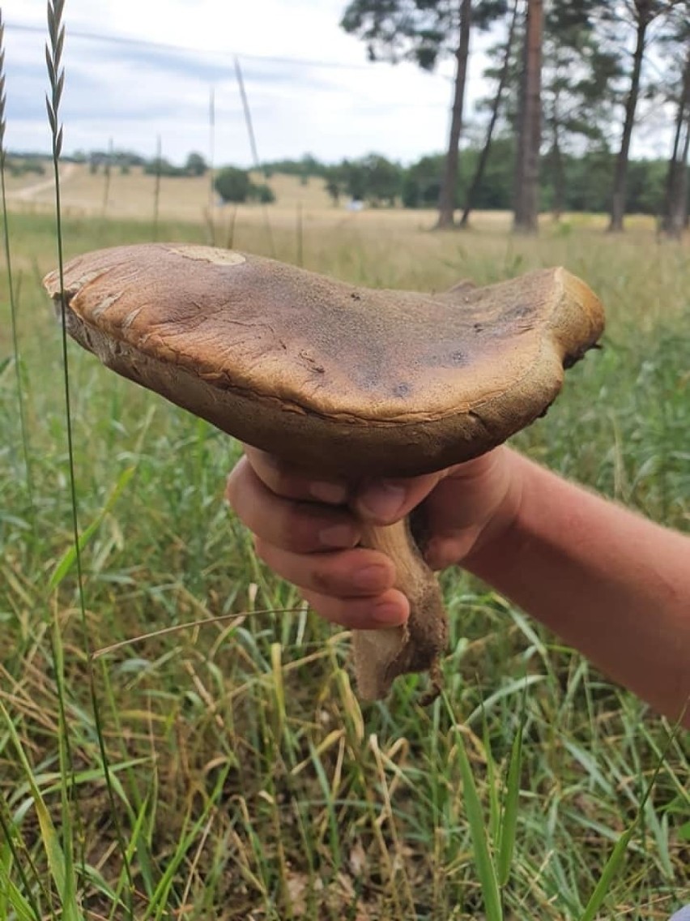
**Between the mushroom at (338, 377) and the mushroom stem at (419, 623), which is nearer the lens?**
the mushroom

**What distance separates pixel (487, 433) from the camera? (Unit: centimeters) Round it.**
33 cm

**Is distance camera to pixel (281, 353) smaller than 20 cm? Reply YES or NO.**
NO

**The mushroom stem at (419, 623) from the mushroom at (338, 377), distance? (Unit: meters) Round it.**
0.14 m

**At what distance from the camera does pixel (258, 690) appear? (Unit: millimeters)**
555 mm

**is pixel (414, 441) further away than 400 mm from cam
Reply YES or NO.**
NO

